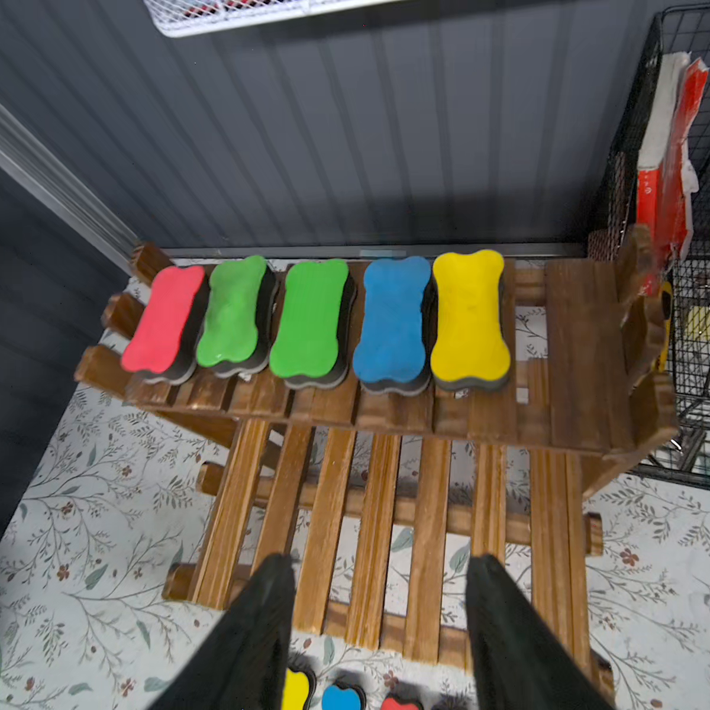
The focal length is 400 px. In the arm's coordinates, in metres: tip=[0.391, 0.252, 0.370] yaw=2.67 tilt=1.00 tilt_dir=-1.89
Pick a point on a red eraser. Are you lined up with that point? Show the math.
Red eraser: pixel (162, 346)
Going straight down, the gripper lands at: (466, 587)
Gap right in the image ≈ -0.152 m
Gap up in the image ≈ 0.113 m
Image right, in the arm's axes = (cos(yaw), sin(yaw)) = (cos(2.67), sin(2.67)) = (-0.891, 0.454)
Image up, in the arm's axes = (-sin(yaw), cos(yaw)) = (-0.454, -0.891)
Move = gap right · image right + gap up · image up = -0.152 · (-0.891, 0.454) + 0.113 · (-0.454, -0.891) = (0.084, -0.170) m
New position = tip + move = (0.391, 0.252) + (0.084, -0.170) = (0.475, 0.082) m
Length of the move = √(0.084² + (-0.170)²) = 0.190 m
Lined up (within 0.02 m)? 0.190 ≥ 0.02, so no
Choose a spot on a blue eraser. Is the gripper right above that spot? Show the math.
Blue eraser: pixel (391, 358)
Going straight down, the gripper lands at: (466, 587)
Gap right in the image ≈ -0.014 m
Gap up in the image ≈ 0.092 m
Image right, in the arm's axes = (cos(yaw), sin(yaw)) = (cos(2.67), sin(2.67)) = (-0.891, 0.454)
Image up, in the arm's axes = (-sin(yaw), cos(yaw)) = (-0.454, -0.891)
Move = gap right · image right + gap up · image up = -0.014 · (-0.891, 0.454) + 0.092 · (-0.454, -0.891) = (-0.029, -0.088) m
New position = tip + move = (0.391, 0.252) + (-0.029, -0.088) = (0.362, 0.164) m
Length of the move = √((-0.029)² + (-0.088)²) = 0.093 m
Lined up (within 0.02 m)? 0.093 ≥ 0.02, so no
